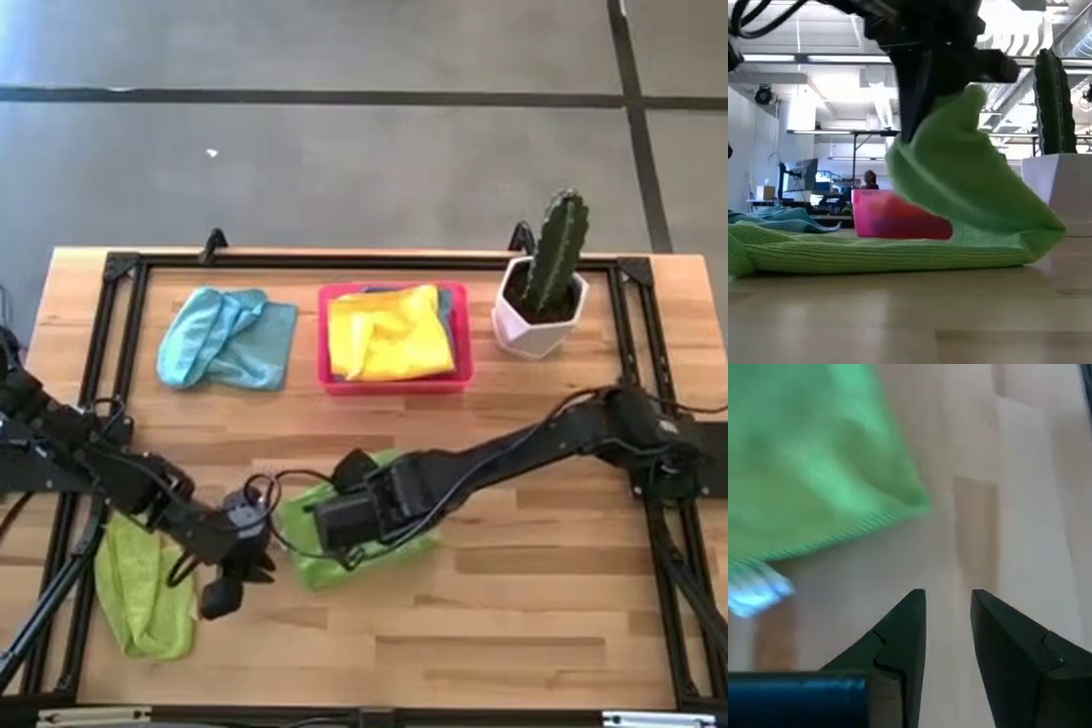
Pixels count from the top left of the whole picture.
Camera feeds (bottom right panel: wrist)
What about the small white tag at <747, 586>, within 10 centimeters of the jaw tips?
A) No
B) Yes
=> B
